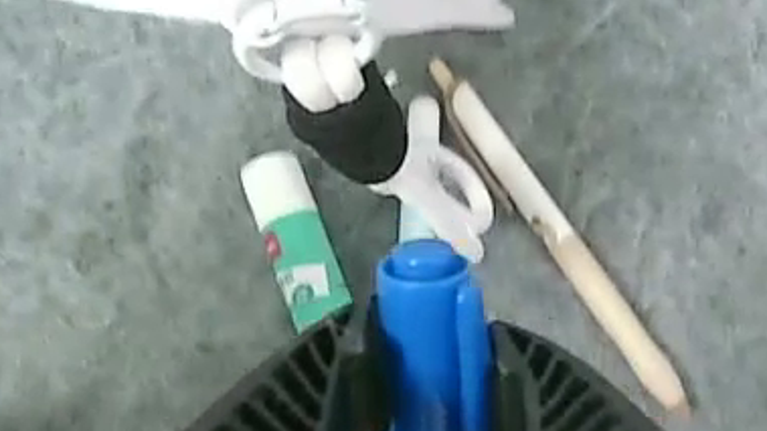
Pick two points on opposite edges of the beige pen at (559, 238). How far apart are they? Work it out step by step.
Actual span ≈ 14.9 cm
Edge pixels: (431, 61), (685, 412)
Span in the image = √((685 - 431)² + (412 - 61)²) = 433 px
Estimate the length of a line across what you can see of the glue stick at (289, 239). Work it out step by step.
Actual span ≈ 2.0 cm
Edge pixels: (266, 249), (323, 227)
Span in the image = √((323 - 266)² + (249 - 227)²) = 61 px
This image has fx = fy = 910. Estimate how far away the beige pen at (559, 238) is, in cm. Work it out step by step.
Depth = focal length · actual span / span in the image = 910 · 14.9 / 433 = 31.3 cm
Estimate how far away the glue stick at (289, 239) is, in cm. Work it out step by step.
Depth = focal length · actual span / span in the image = 910 · 2.0 / 61 = 29.8 cm
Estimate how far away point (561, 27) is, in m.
0.342
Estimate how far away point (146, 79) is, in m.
0.339
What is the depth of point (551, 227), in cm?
30.2
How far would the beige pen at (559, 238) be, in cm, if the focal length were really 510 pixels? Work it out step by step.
Depth = focal length · actual span / span in the image = 510 · 14.9 / 433 = 17.5 cm
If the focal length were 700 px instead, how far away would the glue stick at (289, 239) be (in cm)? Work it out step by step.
Depth = focal length · actual span / span in the image = 700 · 2.0 / 61 = 23.0 cm
